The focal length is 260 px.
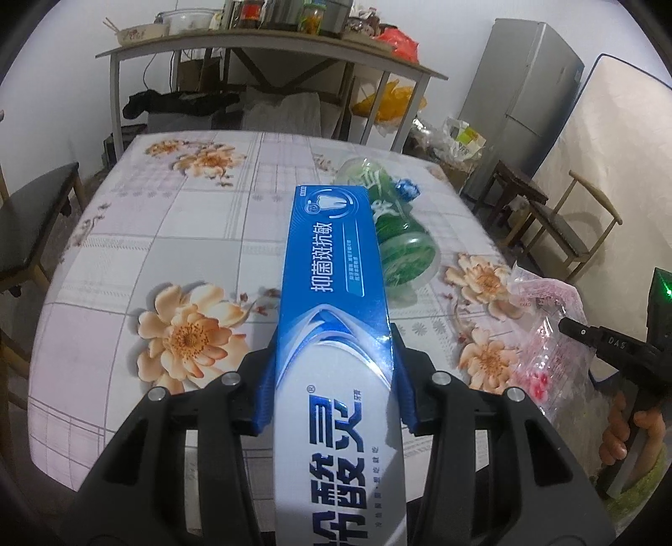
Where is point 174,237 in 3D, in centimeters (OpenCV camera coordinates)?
(-17.0, -3.2, 23.2)

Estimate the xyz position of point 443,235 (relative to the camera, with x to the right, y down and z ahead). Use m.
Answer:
(0.159, -0.049, 0.360)

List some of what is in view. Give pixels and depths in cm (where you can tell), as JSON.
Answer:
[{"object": "floral table", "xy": [202, 235], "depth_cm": 24.4}, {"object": "dark bench", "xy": [30, 219]}, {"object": "shelf table", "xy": [269, 40]}, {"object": "blue toothpaste box", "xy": [332, 269], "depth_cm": 12.0}]

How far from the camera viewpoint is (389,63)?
0.585 meters

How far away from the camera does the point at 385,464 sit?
0.069m

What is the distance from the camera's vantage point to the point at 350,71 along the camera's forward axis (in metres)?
1.164

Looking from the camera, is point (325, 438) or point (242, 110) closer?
point (325, 438)

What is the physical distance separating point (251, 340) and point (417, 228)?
0.535ft

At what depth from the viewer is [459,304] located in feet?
0.874

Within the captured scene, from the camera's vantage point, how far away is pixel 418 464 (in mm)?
141

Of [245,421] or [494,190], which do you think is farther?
[494,190]

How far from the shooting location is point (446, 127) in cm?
186.5

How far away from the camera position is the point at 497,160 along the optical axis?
1.491 metres

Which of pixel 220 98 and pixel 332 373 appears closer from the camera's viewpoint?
pixel 332 373

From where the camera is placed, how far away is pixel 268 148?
432 mm

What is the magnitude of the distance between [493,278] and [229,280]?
0.331 metres

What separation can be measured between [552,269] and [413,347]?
5.504ft

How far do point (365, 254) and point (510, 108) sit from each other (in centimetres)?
194.5
